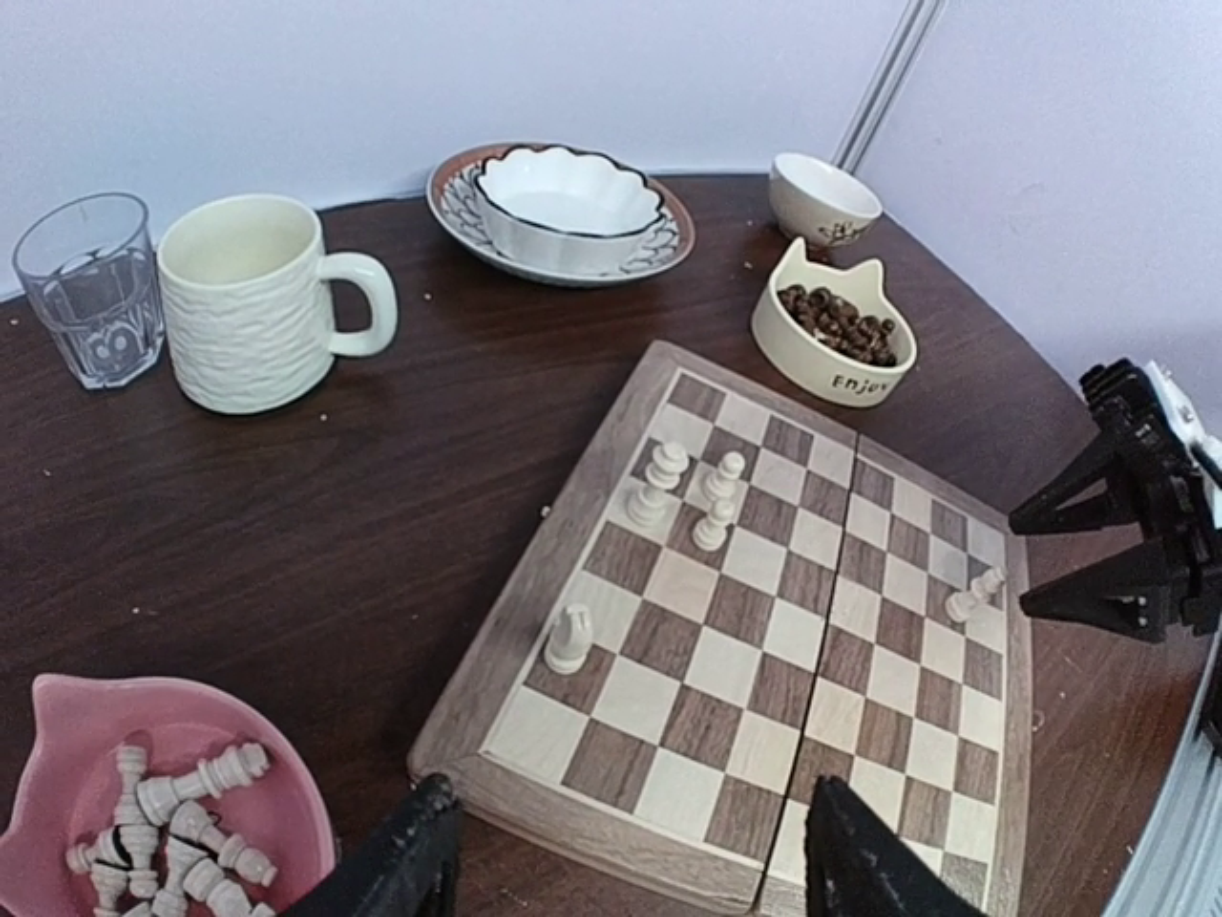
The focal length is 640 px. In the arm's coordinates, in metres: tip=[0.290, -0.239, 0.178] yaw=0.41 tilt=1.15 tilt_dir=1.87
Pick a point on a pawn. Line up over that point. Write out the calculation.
Pawn: at (711, 530)
Spot straight below the gripper: (528, 881)
Error right in the picture ~ 0.069 m
Error up in the picture ~ 0.160 m
Picture right, in the arm's axes = (cos(yaw), sin(yaw)) = (cos(0.41), sin(0.41)) = (0.917, 0.399)
Picture up, in the arm's axes = (-sin(yaw), cos(yaw)) = (-0.399, 0.917)
Move = error right * picture right + error up * picture up = 0.069 * (0.917, 0.399) + 0.160 * (-0.399, 0.917) = (-0.001, 0.174) m
Goal = tip + move = (0.290, -0.239) + (-0.001, 0.174) = (0.289, -0.065) m
Distance to move = sqrt((-0.001)**2 + 0.174**2) = 0.174 m
Lined up before the move (within 0.02 m)? 0.174 >= 0.02, so no
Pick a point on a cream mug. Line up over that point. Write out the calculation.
Cream mug: at (243, 266)
Spot straight below the gripper: (528, 881)
Error right in the picture ~ -0.206 m
Error up in the picture ~ 0.273 m
Picture right, in the arm's axes = (cos(yaw), sin(yaw)) = (cos(0.41), sin(0.41)) = (0.917, 0.399)
Picture up, in the arm's axes = (-sin(yaw), cos(yaw)) = (-0.399, 0.917)
Move = error right * picture right + error up * picture up = -0.206 * (0.917, 0.399) + 0.273 * (-0.399, 0.917) = (-0.298, 0.168) m
Goal = tip + move = (0.290, -0.239) + (-0.298, 0.168) = (-0.008, -0.071) m
Distance to move = sqrt((-0.298)**2 + 0.168**2) = 0.342 m
Lined up before the move (within 0.02 m)? 0.342 >= 0.02, so no
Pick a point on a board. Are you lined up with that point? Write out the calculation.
Board: at (783, 658)
Spot straight below the gripper: (528, 881)
Error right in the picture ~ 0.106 m
Error up in the picture ~ 0.100 m
Picture right, in the arm's axes = (cos(yaw), sin(yaw)) = (cos(0.41), sin(0.41)) = (0.917, 0.399)
Picture up, in the arm's axes = (-sin(yaw), cos(yaw)) = (-0.399, 0.917)
Move = error right * picture right + error up * picture up = 0.106 * (0.917, 0.399) + 0.100 * (-0.399, 0.917) = (0.057, 0.134) m
Goal = tip + move = (0.290, -0.239) + (0.057, 0.134) = (0.347, -0.105) m
Distance to move = sqrt(0.057**2 + 0.134**2) = 0.146 m
Lined up (within 0.02 m)? 0.146 >= 0.02, so no
